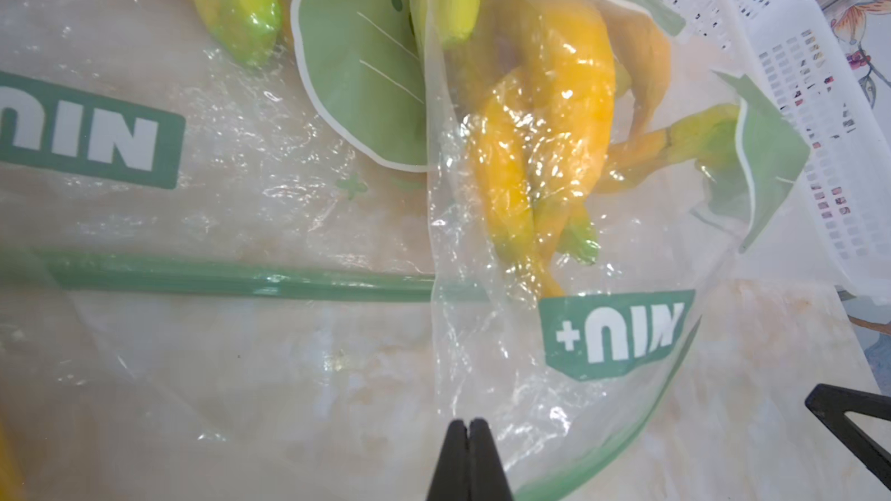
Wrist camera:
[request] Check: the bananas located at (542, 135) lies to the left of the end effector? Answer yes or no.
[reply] no
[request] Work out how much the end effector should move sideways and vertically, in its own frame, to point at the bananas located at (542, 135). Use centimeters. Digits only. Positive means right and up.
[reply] (3.0, 5.0)
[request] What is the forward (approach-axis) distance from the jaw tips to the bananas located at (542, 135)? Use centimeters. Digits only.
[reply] 9.2
